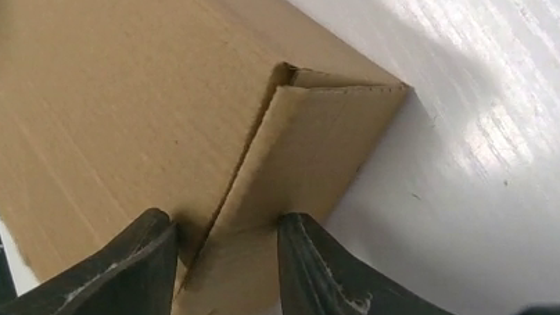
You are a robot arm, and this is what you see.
The distance separating the box near 117,58 from the fingertips is 59 mm.
